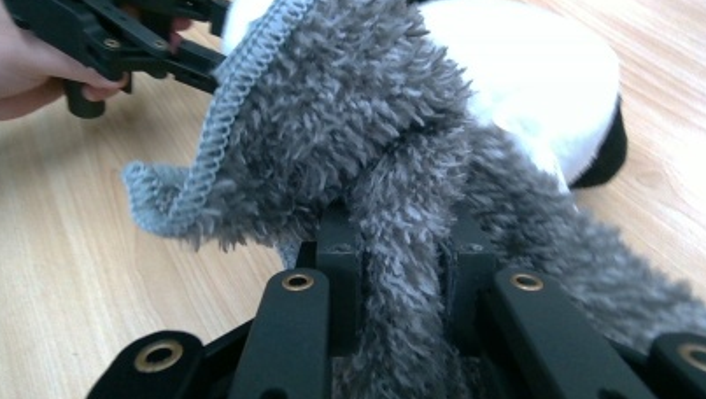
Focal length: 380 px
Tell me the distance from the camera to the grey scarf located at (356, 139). Its depth is about 0.087 m.
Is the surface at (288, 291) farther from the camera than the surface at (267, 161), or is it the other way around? The surface at (267, 161), it's more distant.
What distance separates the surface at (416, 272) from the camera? 0.080 m from the camera.
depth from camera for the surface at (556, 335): About 0.058 m from the camera.
